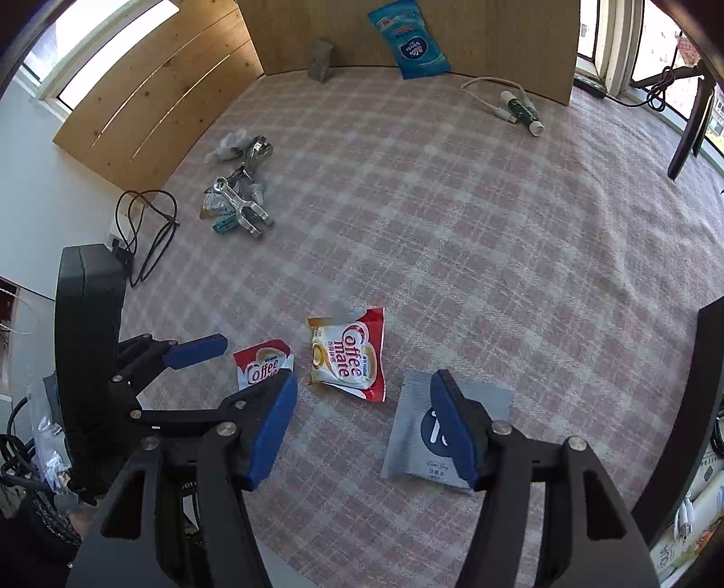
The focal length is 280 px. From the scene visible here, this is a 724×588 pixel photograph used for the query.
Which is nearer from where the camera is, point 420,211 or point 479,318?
point 479,318

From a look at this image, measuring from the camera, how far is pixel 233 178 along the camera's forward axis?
0.266m

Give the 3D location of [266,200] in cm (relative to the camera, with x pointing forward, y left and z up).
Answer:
(27.1, 10.3, 10.9)

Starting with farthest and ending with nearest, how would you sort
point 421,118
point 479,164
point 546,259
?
point 421,118 → point 479,164 → point 546,259

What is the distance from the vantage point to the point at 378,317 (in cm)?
18.9

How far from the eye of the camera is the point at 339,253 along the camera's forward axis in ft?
0.731

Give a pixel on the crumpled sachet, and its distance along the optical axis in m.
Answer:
[349,357], 0.186 m

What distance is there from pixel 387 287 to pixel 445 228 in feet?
0.211

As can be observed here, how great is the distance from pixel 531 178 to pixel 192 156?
1.675ft

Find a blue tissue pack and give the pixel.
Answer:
[408,41]

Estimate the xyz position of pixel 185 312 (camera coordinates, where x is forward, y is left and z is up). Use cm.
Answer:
(26.3, 19.7, -1.2)

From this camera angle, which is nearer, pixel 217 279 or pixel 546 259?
pixel 546 259

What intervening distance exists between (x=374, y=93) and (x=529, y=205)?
0.240 m

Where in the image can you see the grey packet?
(492, 407)

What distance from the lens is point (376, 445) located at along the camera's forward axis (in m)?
0.172

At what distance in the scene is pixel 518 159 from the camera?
20.0cm

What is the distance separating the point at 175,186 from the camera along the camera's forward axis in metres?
0.362

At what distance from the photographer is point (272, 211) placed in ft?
0.861

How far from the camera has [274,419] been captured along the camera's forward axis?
8.4cm

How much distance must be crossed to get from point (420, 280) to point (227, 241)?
0.683 feet
